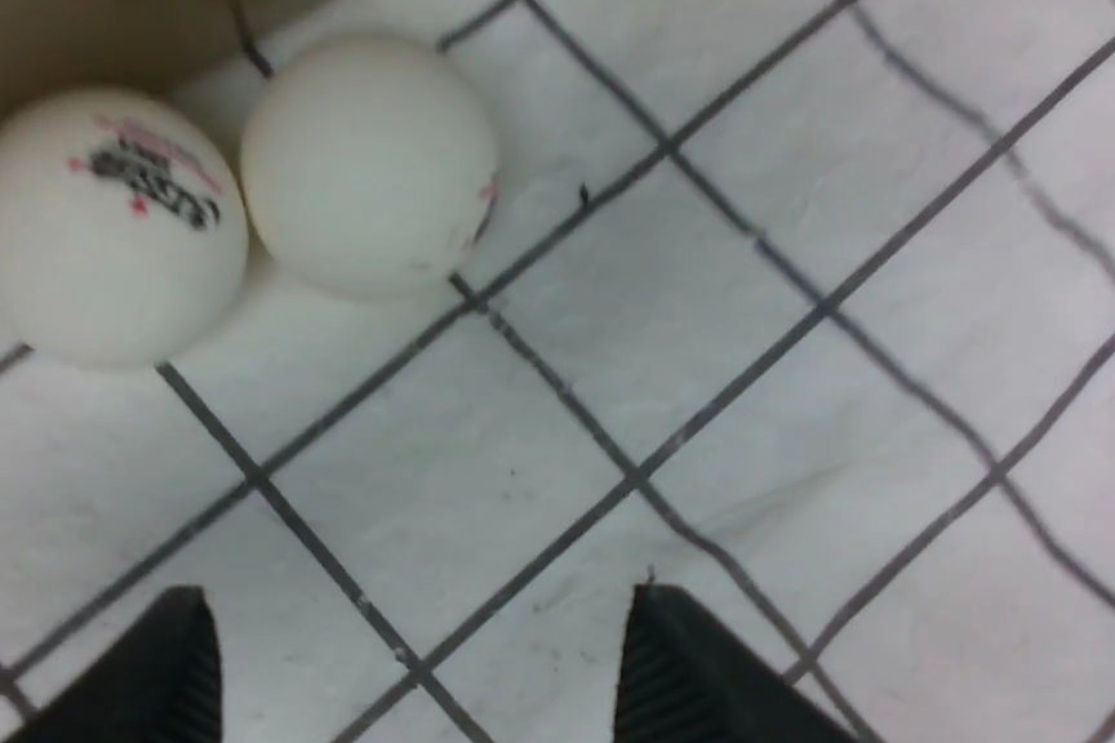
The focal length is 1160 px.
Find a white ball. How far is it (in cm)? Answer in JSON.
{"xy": [109, 231], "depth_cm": 15.3}
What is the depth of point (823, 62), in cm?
22.1
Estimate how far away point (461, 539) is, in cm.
18.5
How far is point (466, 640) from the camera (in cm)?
18.1
